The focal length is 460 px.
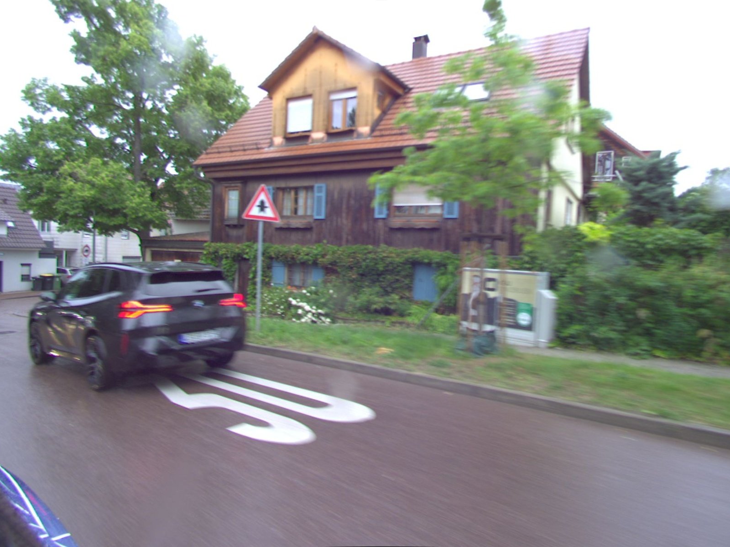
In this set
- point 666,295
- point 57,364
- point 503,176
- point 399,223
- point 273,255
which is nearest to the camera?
point 503,176

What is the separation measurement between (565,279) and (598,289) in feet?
7.28

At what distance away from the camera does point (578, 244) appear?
10710 millimetres

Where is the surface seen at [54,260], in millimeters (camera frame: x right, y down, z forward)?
(-21782, -928, 32955)

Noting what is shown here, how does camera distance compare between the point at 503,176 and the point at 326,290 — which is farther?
the point at 326,290

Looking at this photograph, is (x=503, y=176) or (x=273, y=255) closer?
(x=503, y=176)

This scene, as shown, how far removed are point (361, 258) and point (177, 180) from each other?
13741 millimetres

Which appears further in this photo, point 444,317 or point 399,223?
point 399,223

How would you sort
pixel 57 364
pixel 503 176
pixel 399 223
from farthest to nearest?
pixel 399 223 > pixel 57 364 > pixel 503 176

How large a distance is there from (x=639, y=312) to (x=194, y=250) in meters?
15.8

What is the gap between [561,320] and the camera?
9346 mm

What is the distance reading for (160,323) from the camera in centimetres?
521

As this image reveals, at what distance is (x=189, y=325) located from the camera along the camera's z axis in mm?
5290

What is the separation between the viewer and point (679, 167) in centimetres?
1187

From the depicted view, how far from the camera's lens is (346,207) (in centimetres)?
1482

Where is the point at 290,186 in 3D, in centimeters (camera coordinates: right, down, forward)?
(-258, -297, 1603)

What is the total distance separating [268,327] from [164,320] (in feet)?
4.62

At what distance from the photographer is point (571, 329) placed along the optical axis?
9226 mm

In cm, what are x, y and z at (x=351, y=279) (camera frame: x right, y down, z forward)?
(-40, 18, 1431)

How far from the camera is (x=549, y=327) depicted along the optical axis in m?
9.05

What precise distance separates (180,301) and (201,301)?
23 cm

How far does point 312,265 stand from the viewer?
15.6m

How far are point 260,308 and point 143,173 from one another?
20395 millimetres
